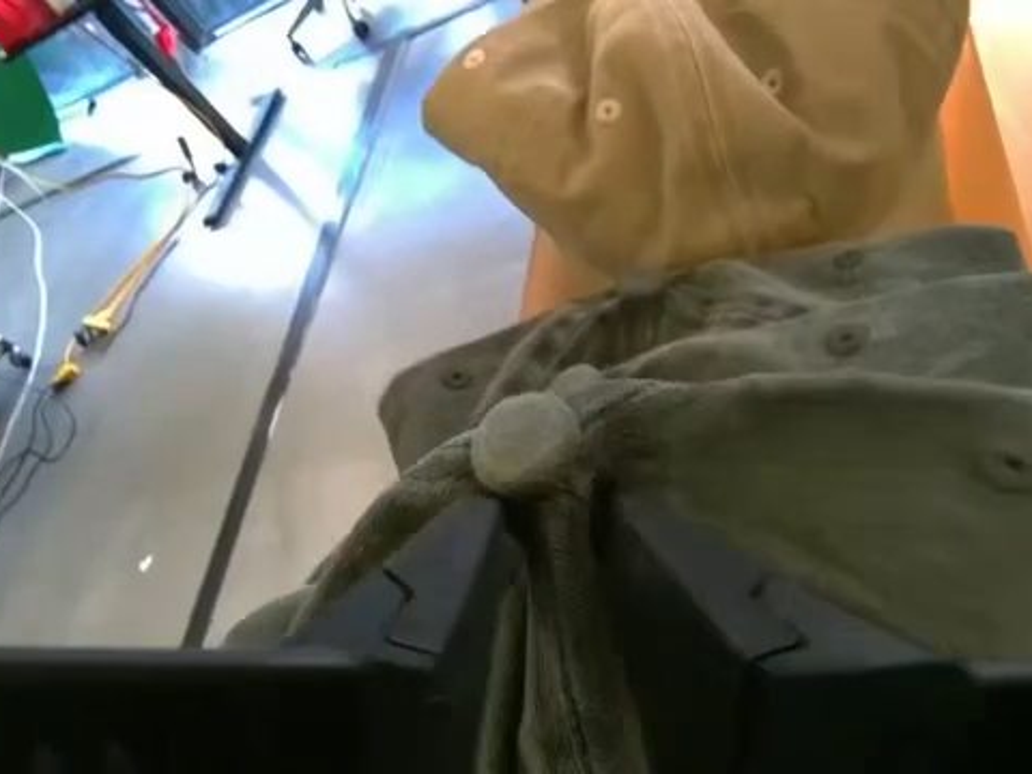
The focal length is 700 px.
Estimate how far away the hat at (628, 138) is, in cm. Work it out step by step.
Physical size ~ 17.3 cm
Edge pixels: (439, 138), (934, 138)
Apparent size = 934 - 439 = 495 px
Depth = focal length * physical size / apparent size = 700 * 17.3 / 495 = 24.5 cm
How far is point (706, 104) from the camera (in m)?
0.226
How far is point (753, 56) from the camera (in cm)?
22.7
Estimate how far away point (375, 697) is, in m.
0.035
